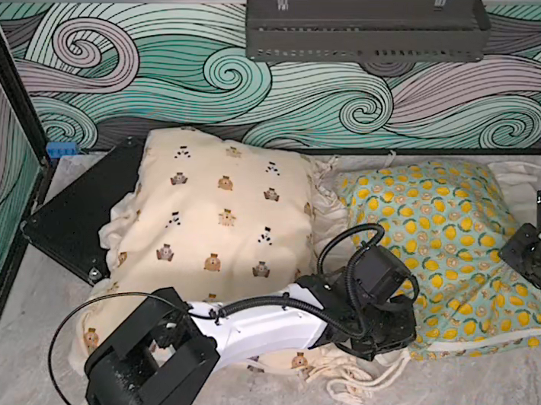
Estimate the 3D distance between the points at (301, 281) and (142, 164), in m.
0.487
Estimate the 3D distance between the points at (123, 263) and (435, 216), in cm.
54.4
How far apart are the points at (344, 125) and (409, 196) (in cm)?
29.0
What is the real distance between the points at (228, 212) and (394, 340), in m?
0.350
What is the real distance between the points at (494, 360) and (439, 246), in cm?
20.8
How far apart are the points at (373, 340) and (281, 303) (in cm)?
22.0
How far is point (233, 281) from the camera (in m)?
0.933
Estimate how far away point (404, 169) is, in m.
1.072
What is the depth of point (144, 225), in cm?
93.2
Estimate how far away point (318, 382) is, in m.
0.900
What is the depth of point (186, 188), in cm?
95.7
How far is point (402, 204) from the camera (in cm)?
100.7
